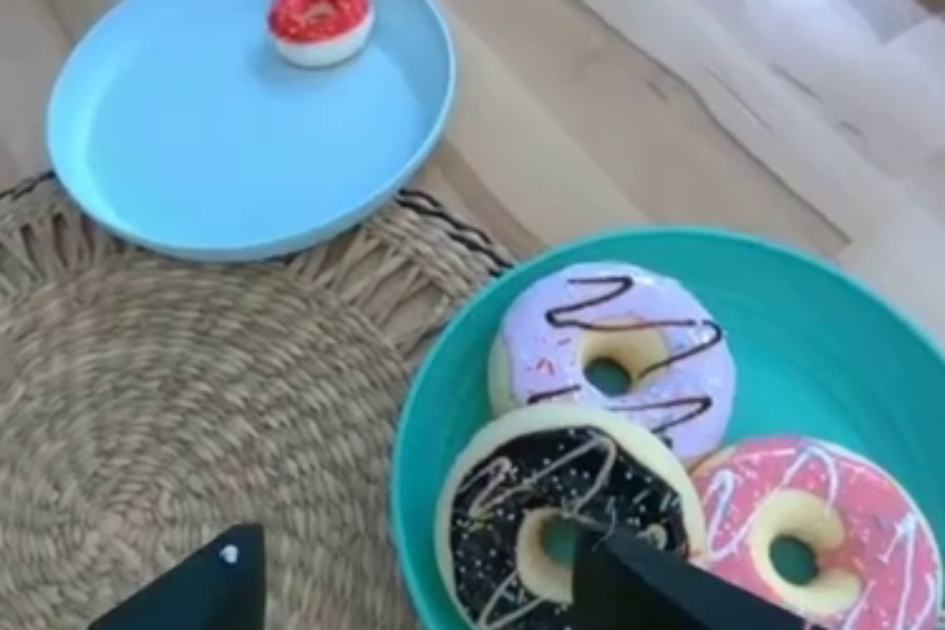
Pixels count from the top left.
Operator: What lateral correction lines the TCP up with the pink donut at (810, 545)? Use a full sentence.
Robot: Measured sideways from the fingers, the position of the pink donut at (810, 545) is 0.135 metres right.
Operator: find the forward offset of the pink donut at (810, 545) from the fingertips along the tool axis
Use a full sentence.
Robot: Measured along the approach axis, the fingertips are short of the pink donut at (810, 545) by 0.137 metres.
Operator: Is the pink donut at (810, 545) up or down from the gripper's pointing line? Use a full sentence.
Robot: For pointing at the pink donut at (810, 545), the required vertical shift in gripper coordinates is down.
